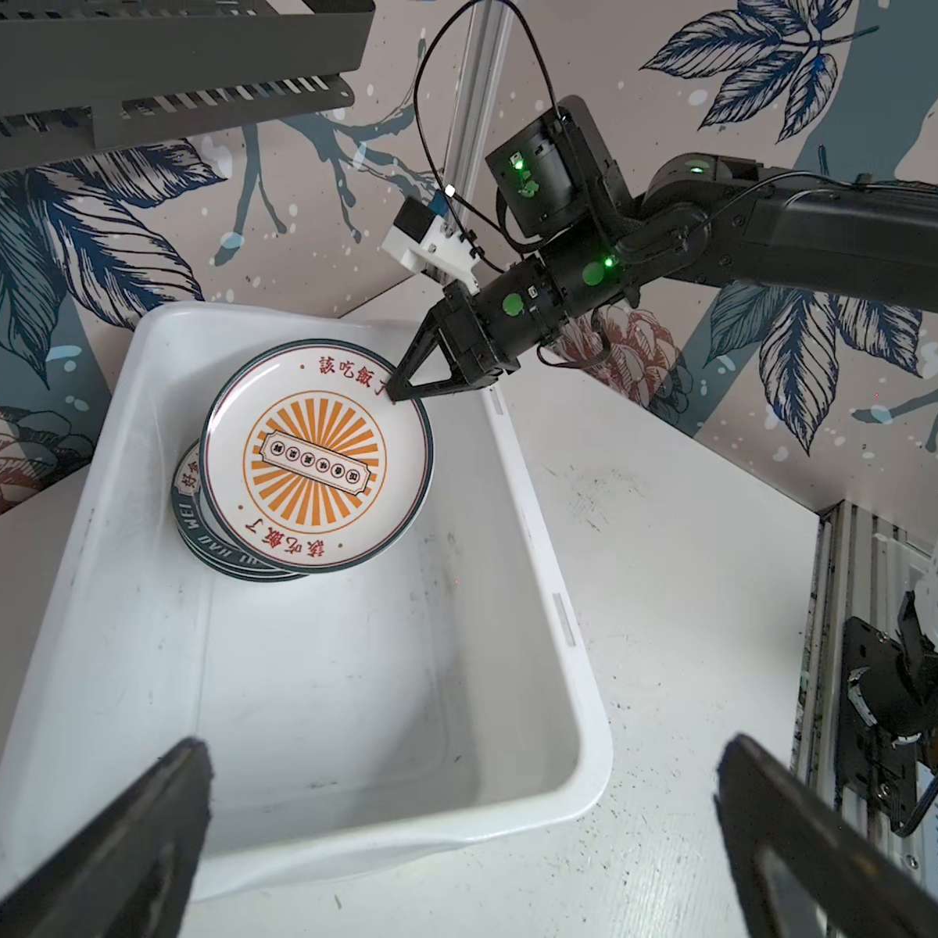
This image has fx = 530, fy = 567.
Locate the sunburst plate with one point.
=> (316, 454)
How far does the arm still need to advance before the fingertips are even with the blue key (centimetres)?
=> There isn't a blue key in this view.
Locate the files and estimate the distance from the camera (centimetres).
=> I can't find the files in this picture.
